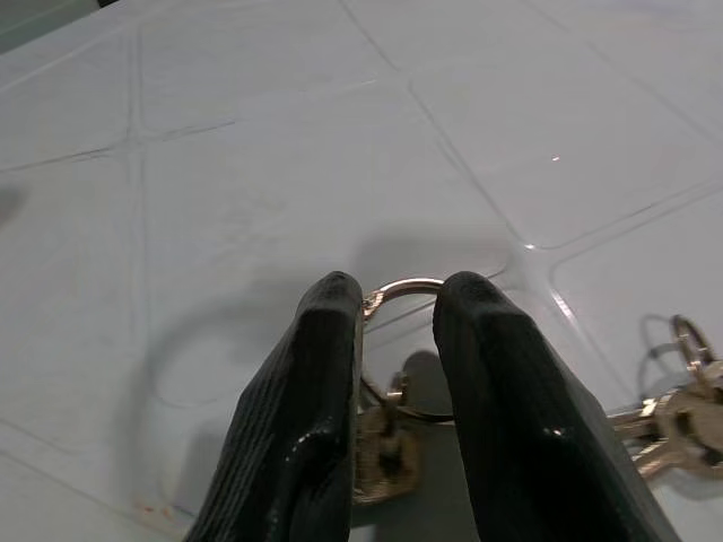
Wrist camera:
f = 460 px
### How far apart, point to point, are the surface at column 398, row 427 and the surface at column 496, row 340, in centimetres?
Estimated: 4.4 centimetres.

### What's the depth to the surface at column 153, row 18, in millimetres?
That's 251 millimetres.

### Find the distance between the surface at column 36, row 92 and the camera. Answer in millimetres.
Its depth is about 197 millimetres.

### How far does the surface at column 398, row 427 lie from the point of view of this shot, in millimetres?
Close to 104 millimetres.

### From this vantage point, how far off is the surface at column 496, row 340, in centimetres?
It's about 7.0 centimetres away.

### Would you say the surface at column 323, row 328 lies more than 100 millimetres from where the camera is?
no

